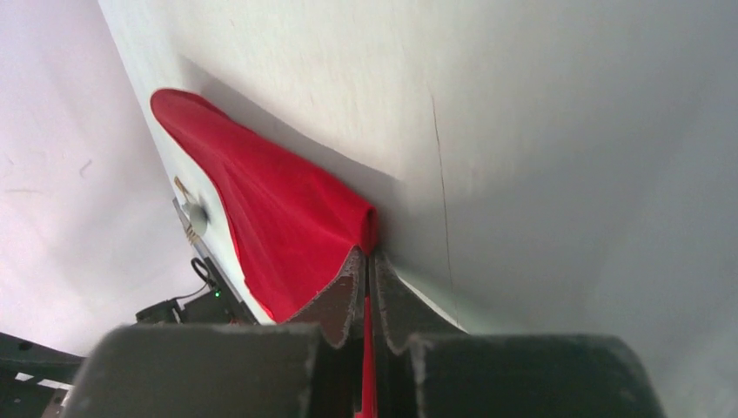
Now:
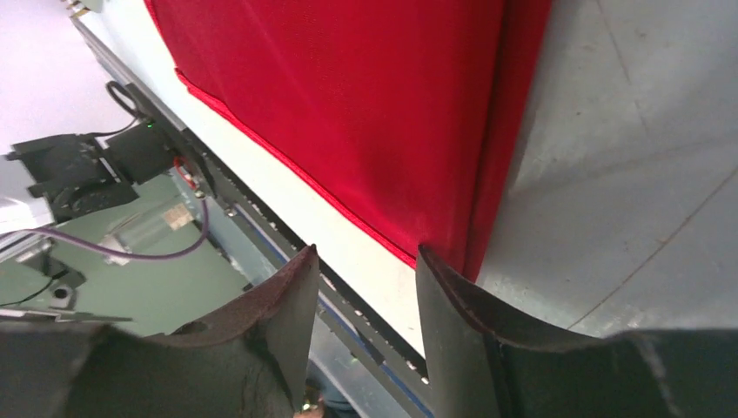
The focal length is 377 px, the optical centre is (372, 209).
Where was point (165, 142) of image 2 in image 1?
[226, 307]
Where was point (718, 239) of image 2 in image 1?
out of view
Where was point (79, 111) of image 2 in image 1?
[162, 264]
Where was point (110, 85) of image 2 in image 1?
[193, 261]
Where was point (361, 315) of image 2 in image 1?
out of view
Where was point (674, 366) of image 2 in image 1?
on the gripper
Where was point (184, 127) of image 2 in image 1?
[242, 300]
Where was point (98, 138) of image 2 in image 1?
[178, 301]
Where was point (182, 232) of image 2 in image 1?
hidden
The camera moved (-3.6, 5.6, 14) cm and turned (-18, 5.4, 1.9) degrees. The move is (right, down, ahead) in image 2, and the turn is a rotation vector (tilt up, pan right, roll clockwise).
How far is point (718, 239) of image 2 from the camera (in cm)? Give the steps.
Match in image 1: out of view, so can't triangulate
Depth ≈ 6.7 cm
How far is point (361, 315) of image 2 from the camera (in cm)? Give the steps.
Match in image 1: out of view, so can't triangulate
Depth ≈ 28.3 cm
